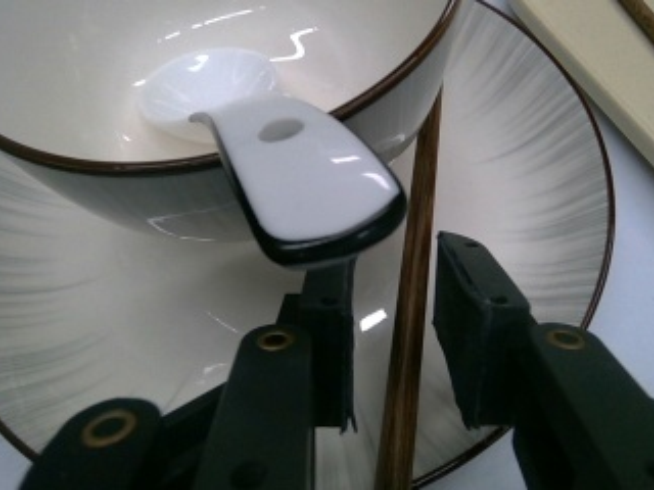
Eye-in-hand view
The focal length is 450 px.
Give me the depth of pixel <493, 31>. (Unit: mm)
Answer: Around 146 millimeters.
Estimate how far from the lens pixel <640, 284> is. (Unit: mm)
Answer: The camera is 130 millimeters from pixel <640, 284>.
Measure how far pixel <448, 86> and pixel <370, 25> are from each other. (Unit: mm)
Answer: Somewhere around 40 millimeters.
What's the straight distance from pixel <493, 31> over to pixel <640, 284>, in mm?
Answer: Just about 94 millimeters.
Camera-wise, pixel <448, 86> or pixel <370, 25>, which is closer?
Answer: Pixel <370, 25>, it seems.
